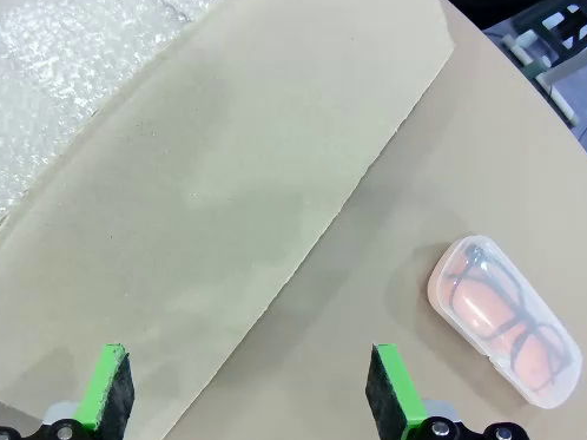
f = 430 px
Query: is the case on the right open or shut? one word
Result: Shut
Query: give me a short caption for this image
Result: A gripper's view of a glasses case, a cardboard sheet and bubble wrap on a table.
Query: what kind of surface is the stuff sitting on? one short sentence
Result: It's sitting on a plain beige tabletop.
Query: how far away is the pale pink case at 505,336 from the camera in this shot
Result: approx. 11.1 inches
